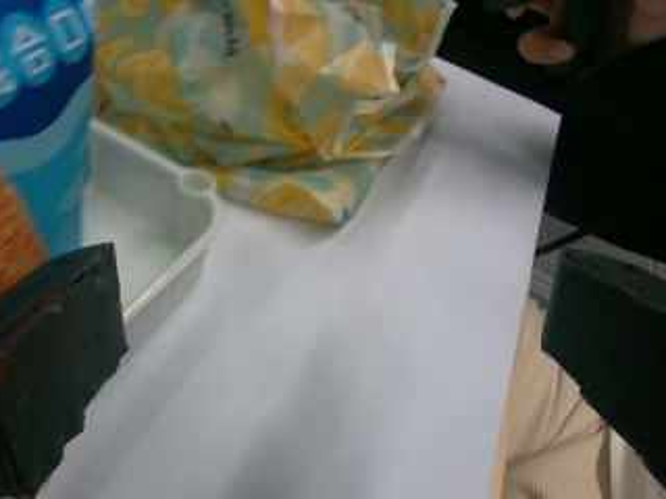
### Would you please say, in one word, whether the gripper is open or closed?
Open

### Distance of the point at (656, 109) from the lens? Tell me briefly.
Close to 32.1 centimeters.

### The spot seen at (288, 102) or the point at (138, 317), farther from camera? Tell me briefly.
The spot seen at (288, 102), I'd say.

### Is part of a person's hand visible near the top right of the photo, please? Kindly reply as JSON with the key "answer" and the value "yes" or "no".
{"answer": "yes"}

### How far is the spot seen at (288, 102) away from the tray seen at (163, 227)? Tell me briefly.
About 8.3 centimeters.

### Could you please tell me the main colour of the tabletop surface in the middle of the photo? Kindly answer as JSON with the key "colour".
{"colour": "white"}

